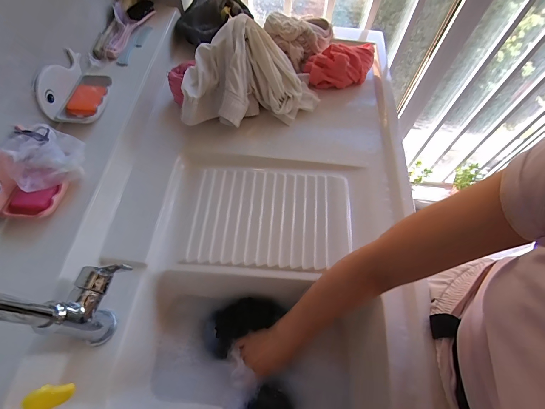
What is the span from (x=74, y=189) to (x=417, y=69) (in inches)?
43.31

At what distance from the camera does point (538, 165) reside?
0.762ft

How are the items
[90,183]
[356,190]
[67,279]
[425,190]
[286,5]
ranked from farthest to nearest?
[425,190] → [286,5] → [356,190] → [90,183] → [67,279]

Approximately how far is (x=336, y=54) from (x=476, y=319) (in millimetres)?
564

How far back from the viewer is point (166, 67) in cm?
68.3

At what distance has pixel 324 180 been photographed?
58.9cm

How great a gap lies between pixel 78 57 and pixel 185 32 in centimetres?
26.7

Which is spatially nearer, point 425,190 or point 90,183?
point 90,183

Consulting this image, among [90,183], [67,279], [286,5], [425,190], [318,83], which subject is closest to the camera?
[67,279]

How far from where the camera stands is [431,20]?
87.5 cm

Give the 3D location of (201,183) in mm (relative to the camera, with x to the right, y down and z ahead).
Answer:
(-142, -42, 580)

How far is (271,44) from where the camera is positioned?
61.1cm

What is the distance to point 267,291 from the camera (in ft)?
1.765

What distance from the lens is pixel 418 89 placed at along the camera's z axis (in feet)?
3.533

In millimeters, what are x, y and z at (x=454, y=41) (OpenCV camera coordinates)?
(574, -514, 915)

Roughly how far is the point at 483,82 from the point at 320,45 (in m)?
0.700

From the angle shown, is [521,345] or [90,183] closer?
[521,345]

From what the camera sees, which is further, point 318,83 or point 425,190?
point 425,190

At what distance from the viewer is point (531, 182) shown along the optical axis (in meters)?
0.232

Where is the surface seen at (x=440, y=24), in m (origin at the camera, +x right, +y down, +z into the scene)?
(0.511, -0.546, 0.883)

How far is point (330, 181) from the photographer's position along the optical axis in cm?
58.9

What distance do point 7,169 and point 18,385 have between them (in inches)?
12.04

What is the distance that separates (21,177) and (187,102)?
0.958 feet
